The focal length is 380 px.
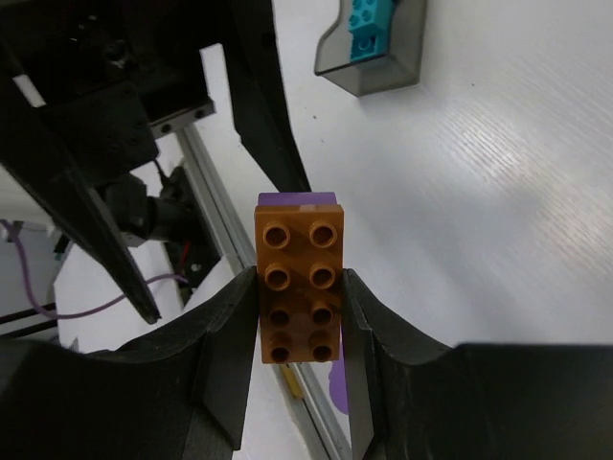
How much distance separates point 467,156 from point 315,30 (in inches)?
10.24

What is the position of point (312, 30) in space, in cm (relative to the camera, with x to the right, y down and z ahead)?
(-0.3, -23.9, 45.4)

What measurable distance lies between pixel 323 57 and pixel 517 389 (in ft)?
1.197

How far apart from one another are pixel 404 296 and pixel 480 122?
6.25 inches

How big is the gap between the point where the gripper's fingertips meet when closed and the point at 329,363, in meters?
0.249

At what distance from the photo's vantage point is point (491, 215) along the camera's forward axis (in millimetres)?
290

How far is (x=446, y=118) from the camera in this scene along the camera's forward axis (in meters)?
0.325

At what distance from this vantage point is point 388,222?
34.9cm

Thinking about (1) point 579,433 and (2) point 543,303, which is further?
(2) point 543,303

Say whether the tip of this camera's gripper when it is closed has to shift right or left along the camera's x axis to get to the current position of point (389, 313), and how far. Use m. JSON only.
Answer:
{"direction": "right", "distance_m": 0.025}

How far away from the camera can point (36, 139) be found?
0.415 ft

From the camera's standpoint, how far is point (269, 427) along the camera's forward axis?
404 mm

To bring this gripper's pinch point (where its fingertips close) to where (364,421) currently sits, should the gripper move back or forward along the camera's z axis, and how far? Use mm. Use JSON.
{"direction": "back", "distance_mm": 74}

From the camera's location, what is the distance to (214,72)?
59.3 centimetres

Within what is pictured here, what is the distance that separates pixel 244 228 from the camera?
487 mm

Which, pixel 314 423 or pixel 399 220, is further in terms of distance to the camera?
pixel 314 423

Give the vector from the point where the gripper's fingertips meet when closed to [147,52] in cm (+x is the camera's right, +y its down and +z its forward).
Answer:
(-6.5, -9.3, 0.8)

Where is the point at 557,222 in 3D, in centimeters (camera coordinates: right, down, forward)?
(17.0, -0.3, 26.1)

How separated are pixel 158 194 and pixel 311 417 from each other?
45.3 cm

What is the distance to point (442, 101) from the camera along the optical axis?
330mm

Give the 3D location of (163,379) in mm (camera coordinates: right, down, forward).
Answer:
(-23, 23, 55)

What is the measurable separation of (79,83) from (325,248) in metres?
0.126

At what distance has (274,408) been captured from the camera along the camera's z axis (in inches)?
15.87

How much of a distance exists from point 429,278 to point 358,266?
0.237 feet

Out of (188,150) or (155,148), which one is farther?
(188,150)

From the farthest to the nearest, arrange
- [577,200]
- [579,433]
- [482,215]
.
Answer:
[482,215]
[577,200]
[579,433]

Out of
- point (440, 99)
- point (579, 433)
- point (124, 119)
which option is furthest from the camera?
point (440, 99)
